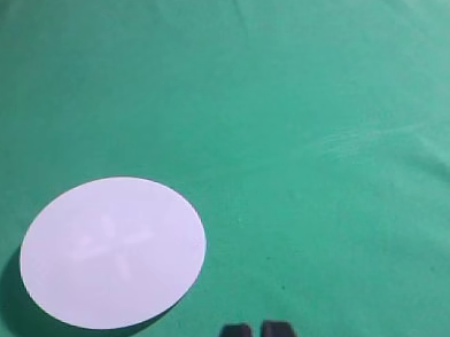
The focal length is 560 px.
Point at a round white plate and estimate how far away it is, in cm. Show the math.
Location: (114, 251)
Endpoints: (21, 253), (204, 253)
Apparent size = 204 - 21 = 183 px
Real size ~ 11.9 cm
Distance = focal length * real size / apparent size = 560 * 11.9 / 183 = 36.4 cm
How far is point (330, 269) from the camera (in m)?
0.352
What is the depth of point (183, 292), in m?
0.349
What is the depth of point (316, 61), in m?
0.479
